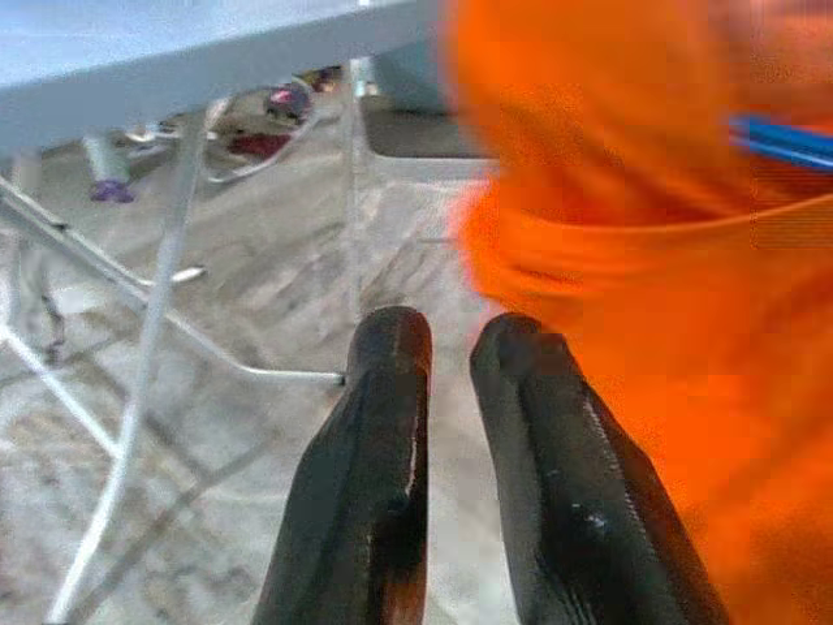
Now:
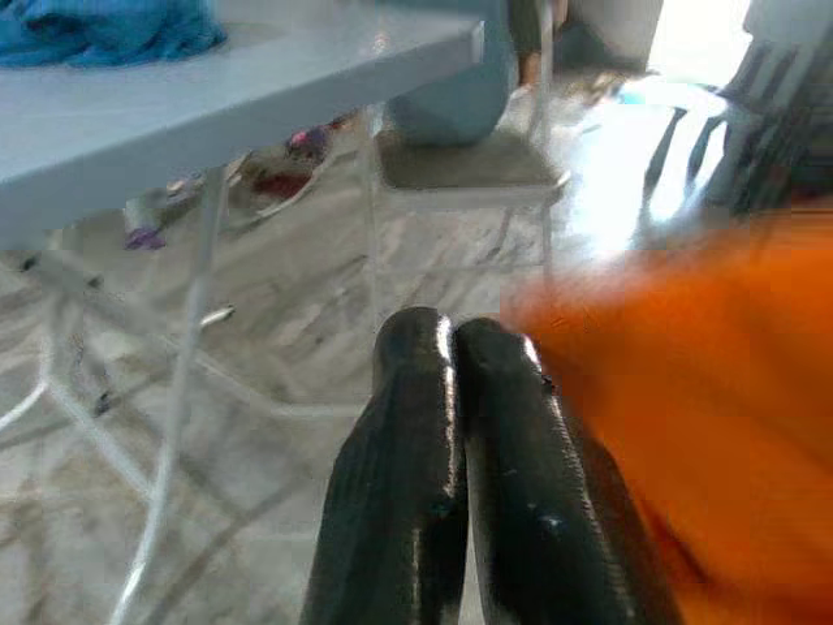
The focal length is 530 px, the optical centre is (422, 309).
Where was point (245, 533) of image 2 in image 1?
[211, 492]
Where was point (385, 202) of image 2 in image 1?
[366, 167]
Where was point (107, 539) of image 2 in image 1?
[66, 495]
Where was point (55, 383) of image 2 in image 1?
[14, 334]
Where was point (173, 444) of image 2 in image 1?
[140, 402]
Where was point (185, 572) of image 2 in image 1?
[148, 530]
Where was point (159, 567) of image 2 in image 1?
[121, 523]
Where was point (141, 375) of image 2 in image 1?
[105, 331]
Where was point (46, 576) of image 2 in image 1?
[0, 530]
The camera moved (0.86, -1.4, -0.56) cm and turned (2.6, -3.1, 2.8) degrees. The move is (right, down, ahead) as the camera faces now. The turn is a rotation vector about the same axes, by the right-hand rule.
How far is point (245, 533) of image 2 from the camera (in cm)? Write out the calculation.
In image 1: (211, 492)
Lens distortion: small
Corrected for the turn = (211, 492) rotated by (-2.6, 3.1, -2.8) degrees = (250, 525)
Parallax in y = 525 - 533 = -8 px, too small to triangulate
Depth by eye ≈ 87.6 cm
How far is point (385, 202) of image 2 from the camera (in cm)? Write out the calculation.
In image 1: (366, 167)
Lens distortion: small
Corrected for the turn = (366, 167) rotated by (-2.6, 3.1, -2.8) degrees = (389, 195)
Parallax in y = 195 - 202 = -7 px, too small to triangulate
Depth by eye ≈ 99.1 cm
